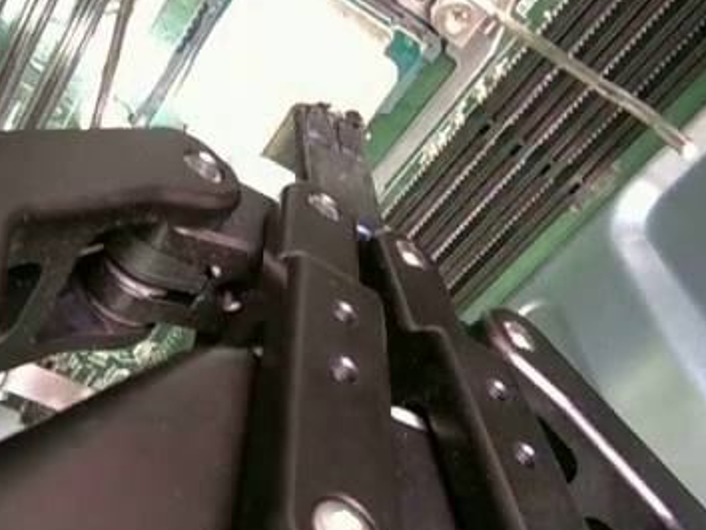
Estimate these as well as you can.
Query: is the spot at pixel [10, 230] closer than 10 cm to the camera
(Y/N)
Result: Y
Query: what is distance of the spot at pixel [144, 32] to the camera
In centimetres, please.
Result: 18.0 cm
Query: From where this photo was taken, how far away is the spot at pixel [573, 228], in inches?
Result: 8.8 in
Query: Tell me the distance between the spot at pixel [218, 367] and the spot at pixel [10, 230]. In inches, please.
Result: 1.1 in
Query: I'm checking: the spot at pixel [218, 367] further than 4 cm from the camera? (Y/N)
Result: Y
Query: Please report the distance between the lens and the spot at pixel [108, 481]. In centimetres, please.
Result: 6.6 cm
